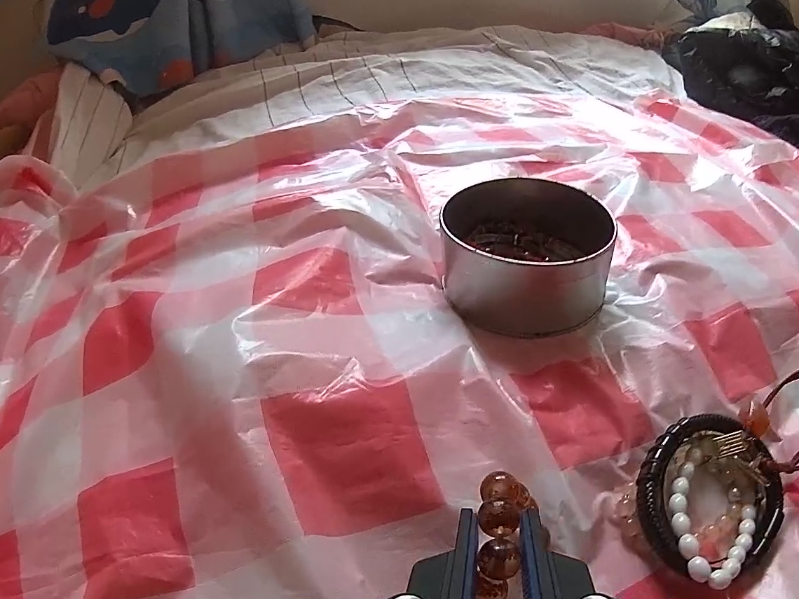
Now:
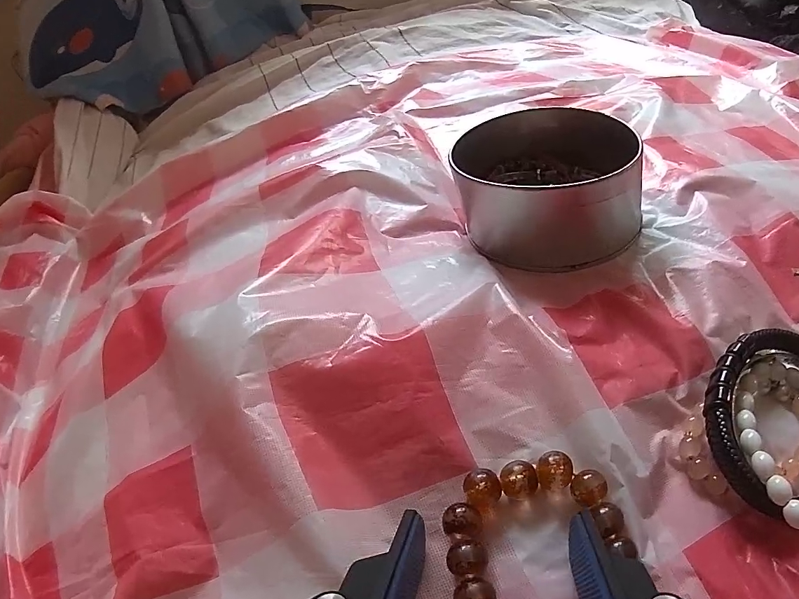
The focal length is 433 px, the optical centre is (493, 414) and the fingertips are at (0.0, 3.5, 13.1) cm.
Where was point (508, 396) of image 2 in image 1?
[474, 449]
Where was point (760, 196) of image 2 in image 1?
[715, 284]
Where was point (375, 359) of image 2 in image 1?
[360, 401]
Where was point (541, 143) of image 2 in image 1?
[522, 211]
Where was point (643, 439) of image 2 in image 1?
[587, 498]
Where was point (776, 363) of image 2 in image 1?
[711, 441]
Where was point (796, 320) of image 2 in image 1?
[732, 401]
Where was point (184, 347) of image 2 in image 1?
[175, 361]
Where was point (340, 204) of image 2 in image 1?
[330, 242]
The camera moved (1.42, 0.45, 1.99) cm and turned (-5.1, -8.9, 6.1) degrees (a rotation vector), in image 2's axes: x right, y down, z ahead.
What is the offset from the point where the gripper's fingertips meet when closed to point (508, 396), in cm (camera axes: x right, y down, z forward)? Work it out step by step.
In image 1: (474, 449)
Lens distortion: small
Corrected for the turn = (474, 449) rotated by (5.1, 8.9, -6.1) degrees = (543, 409)
Shift in x = 543 − 508 = 35 px
Pixels from centre = 543 − 493 = 50 px
Depth = (focal length × move right − pixels from centre × move ahead) / shift = (433 × 1.42 − 50 × 1.99) / 35 = (614.86 − 99.5) / 35 = 515.36 / 35 = 14.7 cm
Right of the camera = (x − centre x) × depth / focal length = (508 − 493) × 14.7 / 433 = 0.5 cm
Down from the camera = (y − centre y) × depth / focal length = (396 − 414) × 14.7 / 433 = -0.6 cm
From the fingertips = (right, down, depth) − fingertips = (0.5, -0.6, 14.7) − (0.0, 3.5, 13.1) = (0.5, -4.1, 1.6) cm
Between the fingers? no
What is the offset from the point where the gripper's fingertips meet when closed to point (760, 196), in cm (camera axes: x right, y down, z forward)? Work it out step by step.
In image 1: (715, 284)
Lens distortion: too large to triangulate
Depth by eye ≈ 19.2 cm
Right of the camera ≈ 15.4 cm
Down from the camera ≈ -12.6 cm
From the fingertips = (right, down, depth) − fingertips = (15.4, -12.6, 19.2) − (0.0, 3.5, 13.1) = (15.4, -16.1, 6.1) cm
Between the fingers? no
